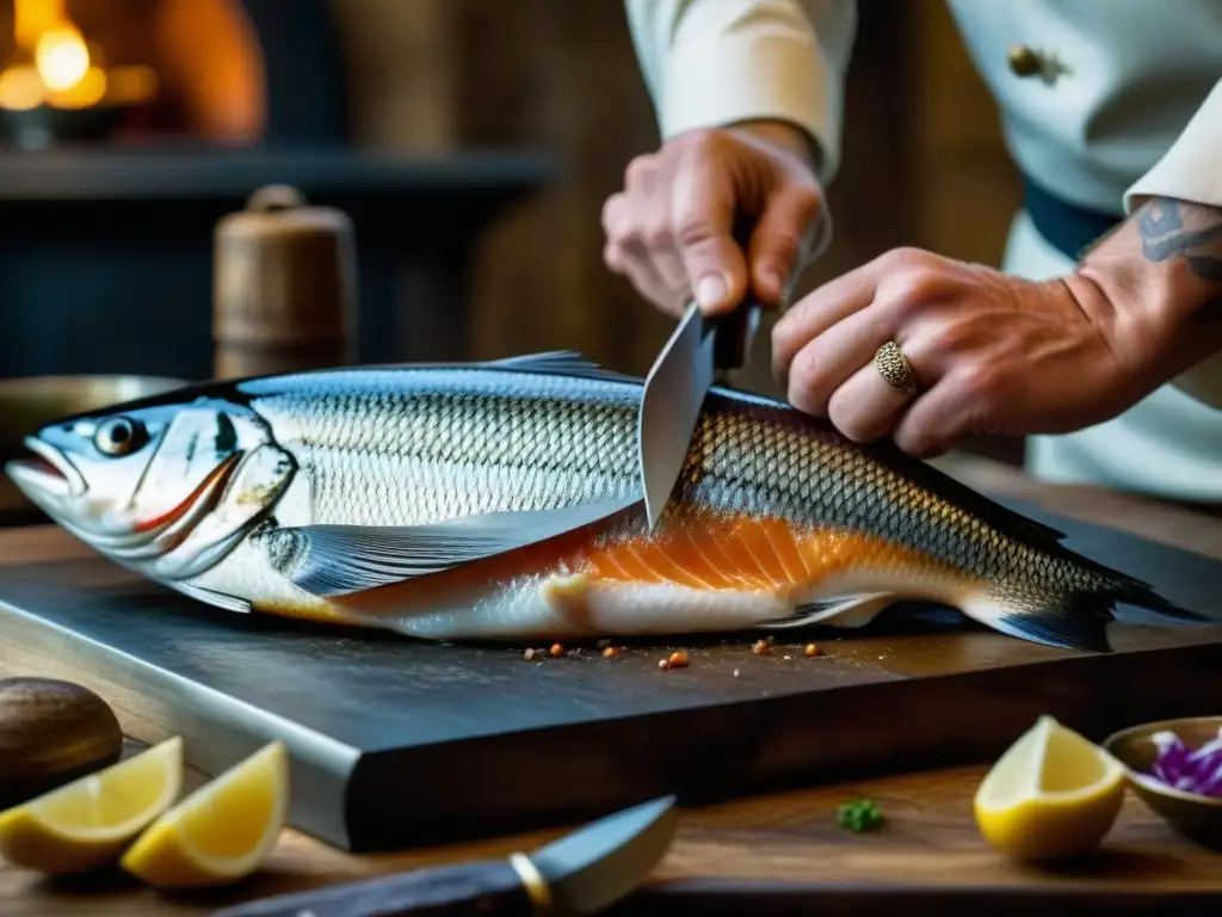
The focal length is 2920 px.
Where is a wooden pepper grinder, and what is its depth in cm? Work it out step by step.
Location: (284, 288)
Opposite edges: (273, 370), (291, 188)
Size in pixels = sqrt((291 - 273)^2 + (370 - 188)^2) = 183 px
Actual size: about 12.3 cm
Distance from the camera = focal length * actual size / size in pixels = 2920 * 12.3 / 183 = 196.3 cm
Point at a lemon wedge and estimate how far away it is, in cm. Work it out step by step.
Location: (217, 826)
Opposite edges: (144, 880), (288, 775)
Size in pixels = sqrt((288 - 144)^2 + (880 - 775)^2) = 178 px
Actual size: about 6.9 cm
Distance from the camera = focal length * actual size / size in pixels = 2920 * 6.9 / 178 = 113.2 cm
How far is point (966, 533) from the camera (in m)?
1.369
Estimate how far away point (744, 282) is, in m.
1.517
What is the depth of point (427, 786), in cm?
119.7
